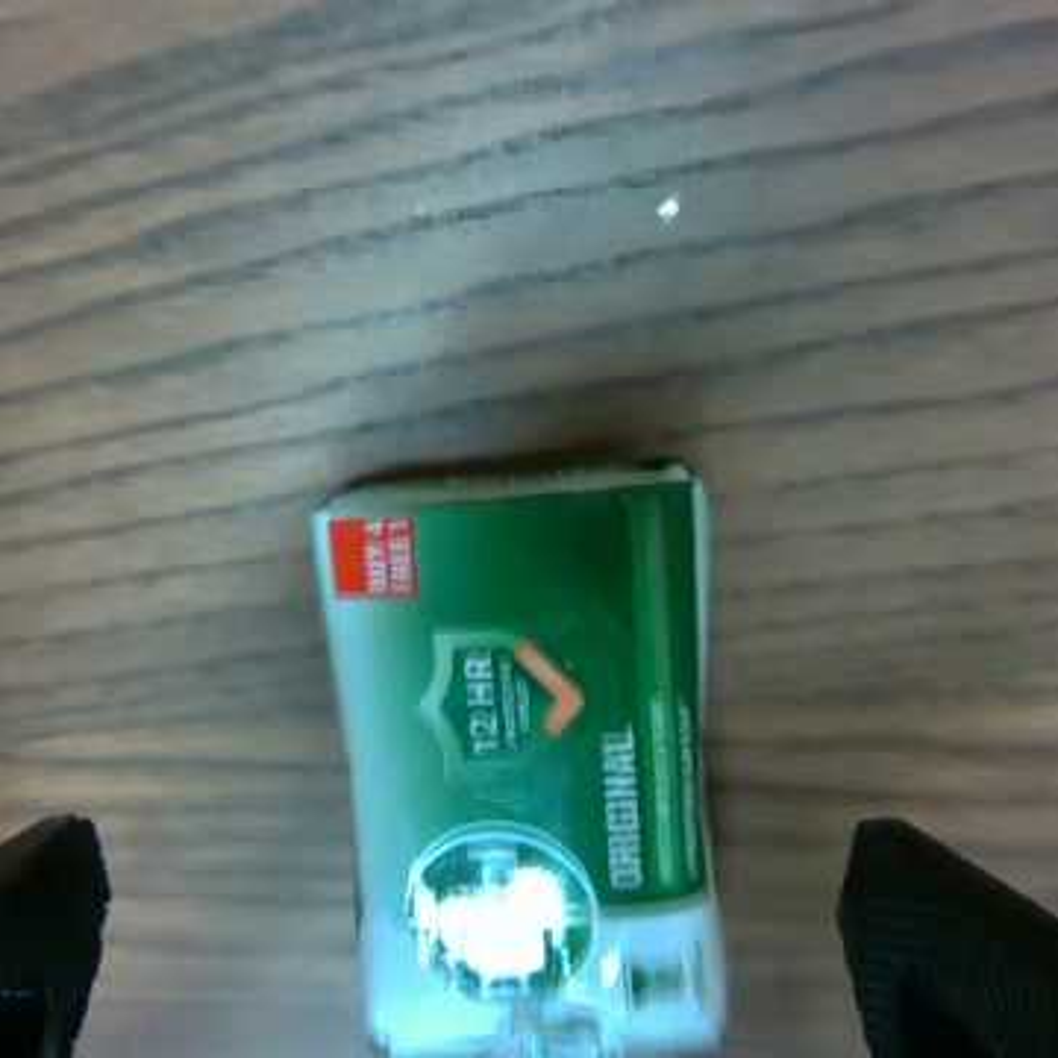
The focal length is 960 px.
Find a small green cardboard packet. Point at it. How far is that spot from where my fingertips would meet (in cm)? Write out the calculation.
Where the fingertips would meet: pixel (457, 875), depth ≈ 9.5 cm
Small green cardboard packet: pixel (515, 586), depth ≈ 12.9 cm
Ahead = object depth - fingertip depth = 12.9 - 9.5 = 3.4 cm
Right of the fingertips ≈ 0.8 cm
Down from the fingertips ≈ -2.7 cm
Distance = √(ahead² + right² + down²) = √(3.4² + 0.8² + (-2.7)²) = 4.4 cm
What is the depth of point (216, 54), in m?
0.147
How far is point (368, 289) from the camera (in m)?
0.152
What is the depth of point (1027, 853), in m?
0.160
